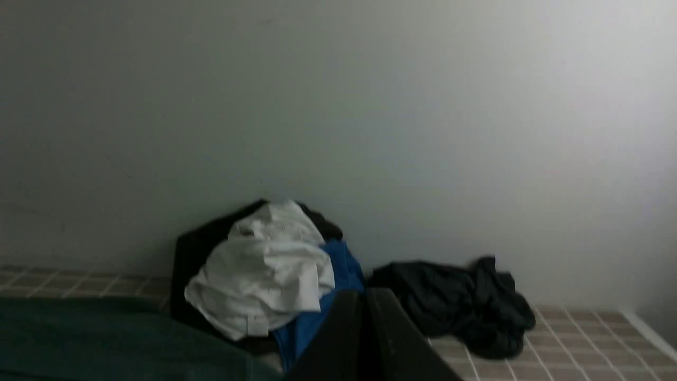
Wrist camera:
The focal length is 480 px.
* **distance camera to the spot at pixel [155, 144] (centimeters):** 63.0
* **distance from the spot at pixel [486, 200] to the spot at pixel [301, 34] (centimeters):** 32.5
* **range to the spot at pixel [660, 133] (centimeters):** 62.0
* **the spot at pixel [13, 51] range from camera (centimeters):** 58.4
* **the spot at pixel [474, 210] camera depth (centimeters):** 66.1
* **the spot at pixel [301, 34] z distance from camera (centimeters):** 57.0
